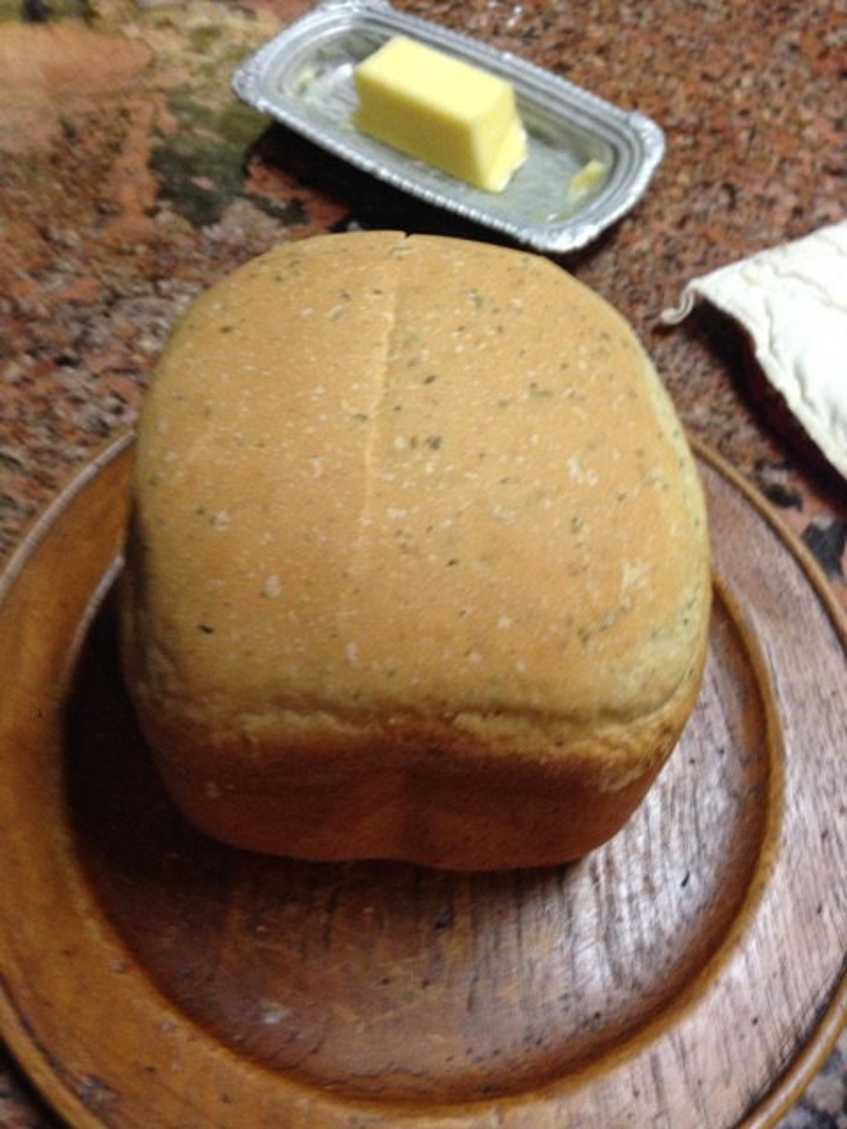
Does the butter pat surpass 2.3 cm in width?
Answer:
yes
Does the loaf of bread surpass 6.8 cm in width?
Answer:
yes
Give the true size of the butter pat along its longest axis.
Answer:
7.0 cm
